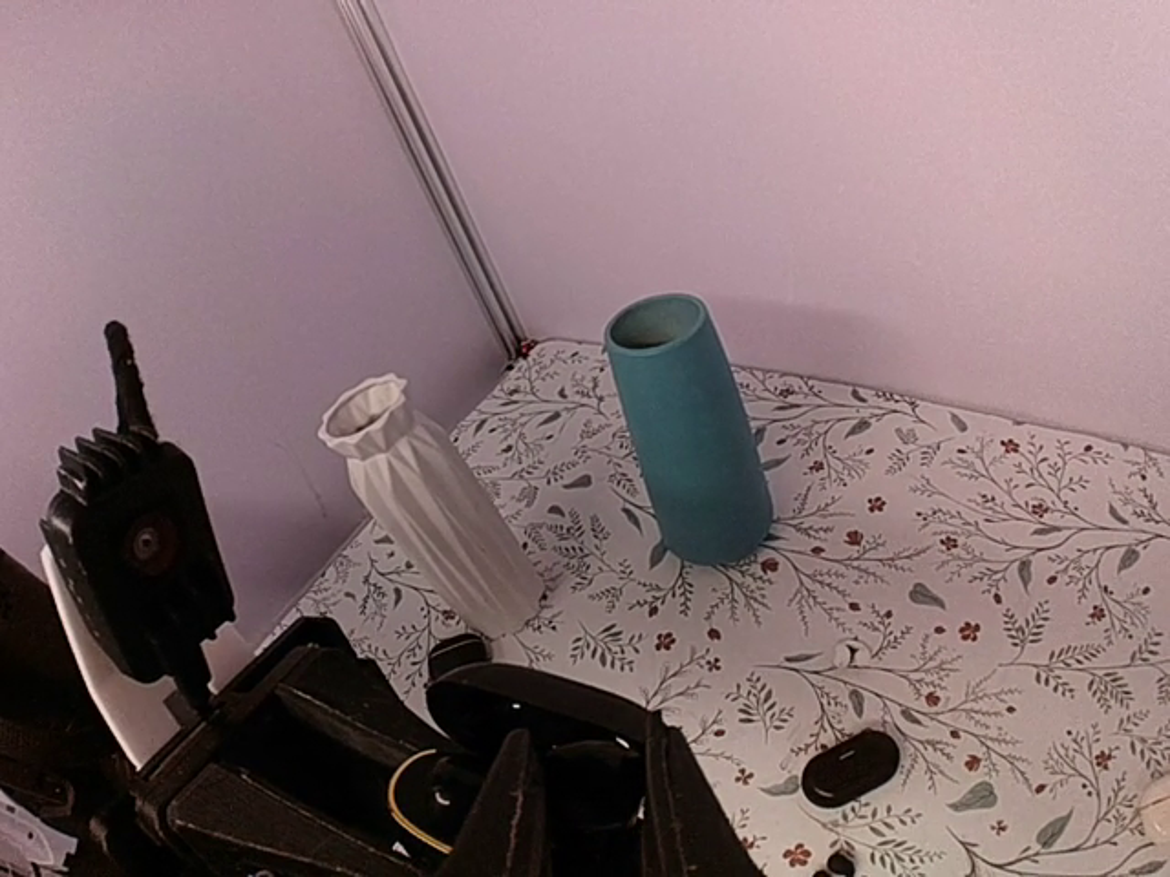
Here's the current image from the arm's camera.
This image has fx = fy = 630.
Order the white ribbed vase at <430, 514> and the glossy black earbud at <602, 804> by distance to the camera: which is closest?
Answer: The glossy black earbud
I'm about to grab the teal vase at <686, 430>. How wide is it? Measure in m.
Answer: ~0.084 m
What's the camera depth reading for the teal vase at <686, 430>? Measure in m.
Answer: ~0.415 m
